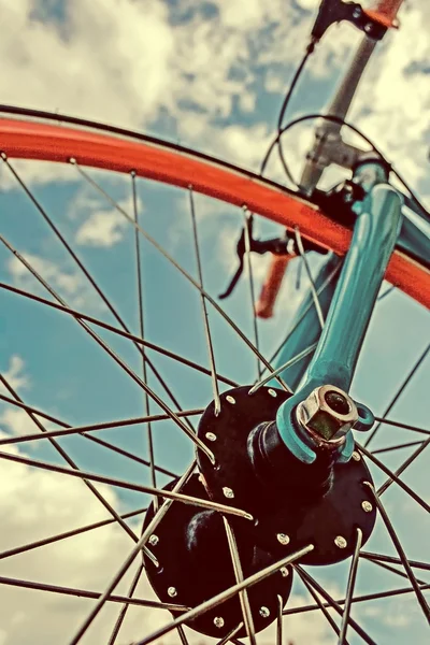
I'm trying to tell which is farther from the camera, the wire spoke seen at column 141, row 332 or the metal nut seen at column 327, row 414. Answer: wire spoke
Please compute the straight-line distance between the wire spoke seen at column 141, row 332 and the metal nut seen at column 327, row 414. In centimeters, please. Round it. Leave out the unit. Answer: 14
